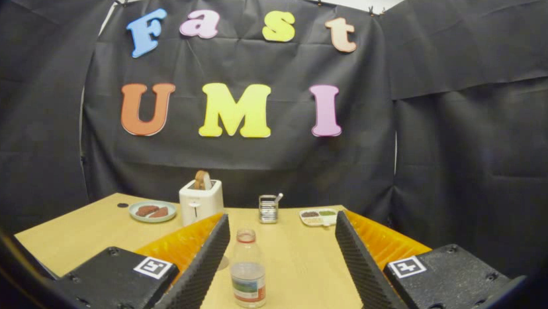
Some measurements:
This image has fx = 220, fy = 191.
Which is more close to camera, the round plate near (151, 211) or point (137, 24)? The round plate near (151, 211)
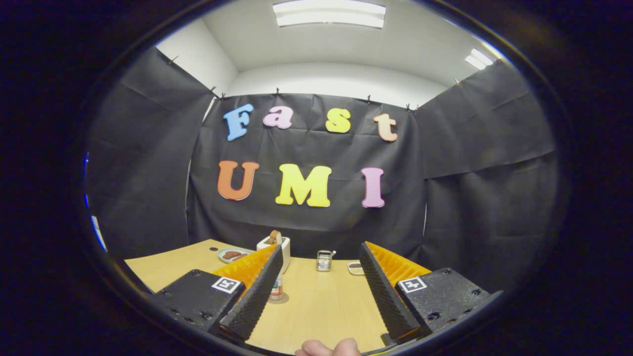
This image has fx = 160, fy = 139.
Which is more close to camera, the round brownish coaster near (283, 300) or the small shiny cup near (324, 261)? The round brownish coaster
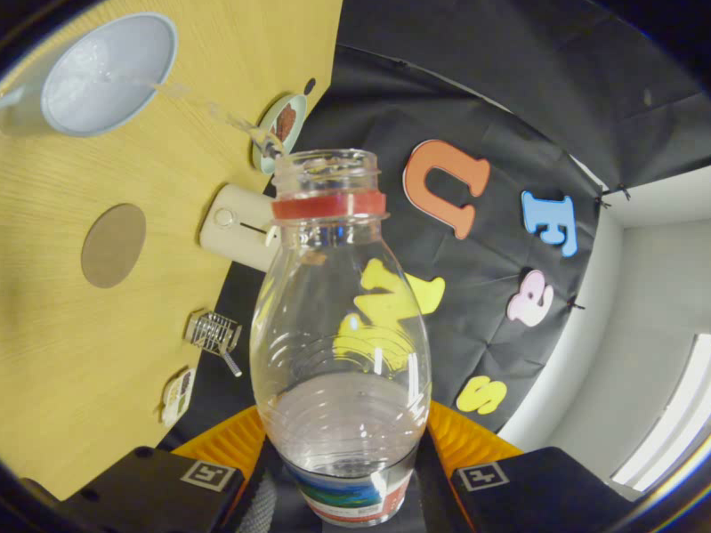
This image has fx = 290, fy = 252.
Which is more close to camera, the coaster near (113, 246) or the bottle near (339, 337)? The bottle
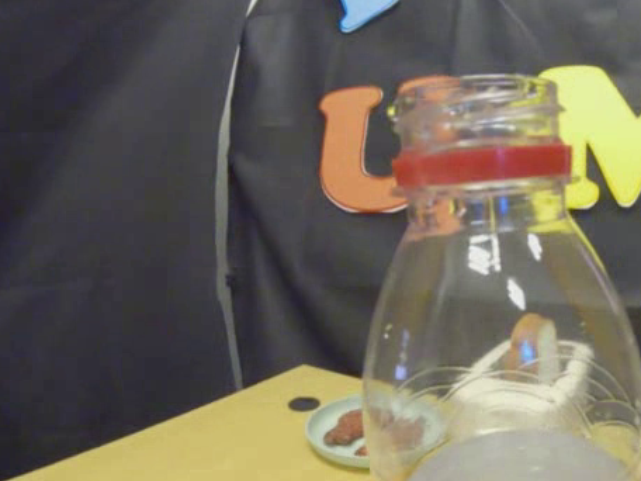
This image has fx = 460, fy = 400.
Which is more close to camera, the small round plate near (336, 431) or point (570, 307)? Point (570, 307)
